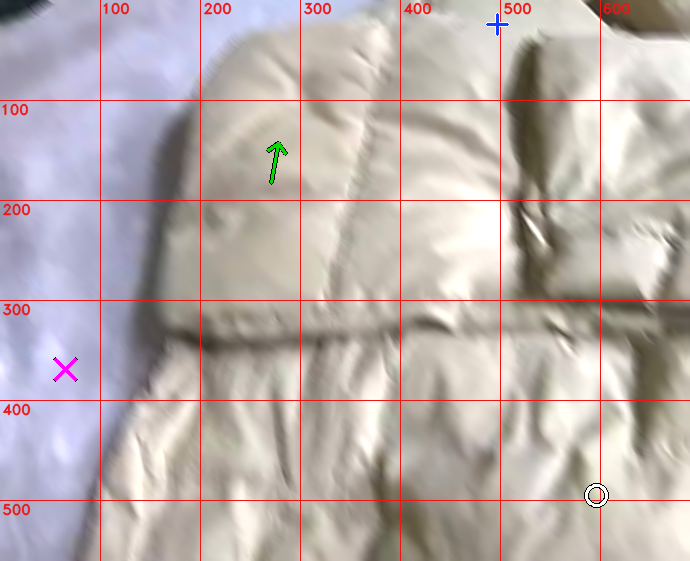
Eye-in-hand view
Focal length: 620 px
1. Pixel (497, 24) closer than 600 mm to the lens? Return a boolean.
True
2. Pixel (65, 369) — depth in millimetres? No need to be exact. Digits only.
295
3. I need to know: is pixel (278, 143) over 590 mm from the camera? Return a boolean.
False
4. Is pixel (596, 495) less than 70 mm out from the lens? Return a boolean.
False
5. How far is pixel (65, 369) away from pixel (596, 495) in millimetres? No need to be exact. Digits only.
258
